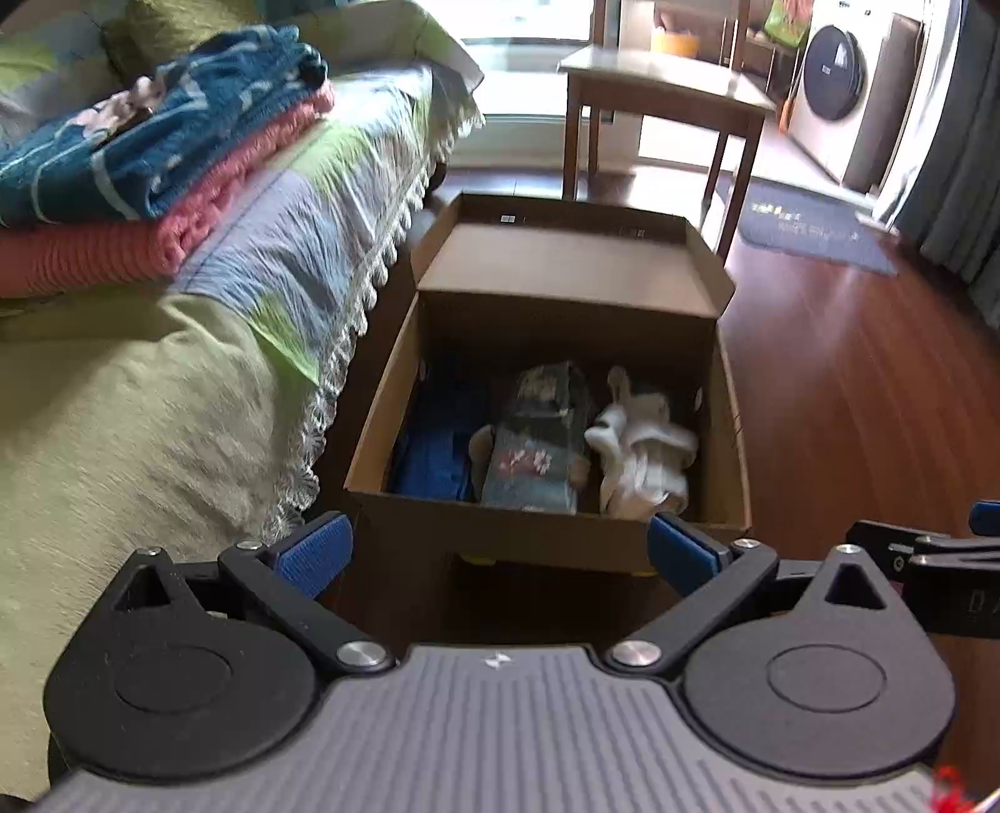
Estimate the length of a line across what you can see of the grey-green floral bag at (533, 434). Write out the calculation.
Actual size ≈ 9.0 cm
Opposite edges: (498, 426), (586, 447)
Apparent size = √((586 - 498)² + (447 - 426)²) = 90 px
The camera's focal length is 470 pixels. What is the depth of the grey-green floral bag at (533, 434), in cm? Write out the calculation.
Depth = focal length · actual size / apparent size = 470 · 9.0 / 90 = 47.0 cm
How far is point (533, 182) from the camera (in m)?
1.249
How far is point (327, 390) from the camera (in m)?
0.553
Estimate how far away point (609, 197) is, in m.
1.195
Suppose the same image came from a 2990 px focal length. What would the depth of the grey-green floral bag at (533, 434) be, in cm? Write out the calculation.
Depth = focal length · actual size / apparent size = 2990 · 9.0 / 90 = 299.0 cm
